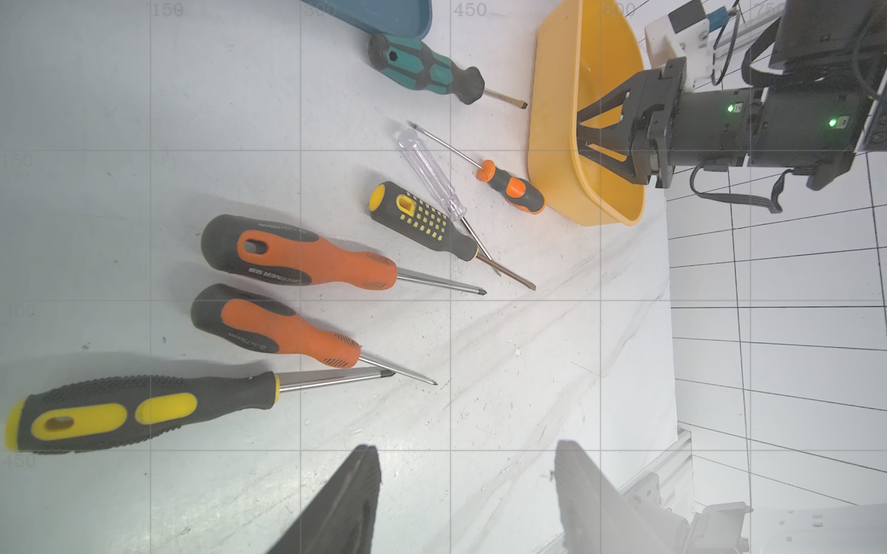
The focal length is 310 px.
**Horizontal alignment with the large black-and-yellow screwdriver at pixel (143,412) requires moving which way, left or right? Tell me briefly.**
The large black-and-yellow screwdriver at pixel (143,412)? left.

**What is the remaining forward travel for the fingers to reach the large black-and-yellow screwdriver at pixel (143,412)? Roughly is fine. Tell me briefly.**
0.03 m in the pointing direction.

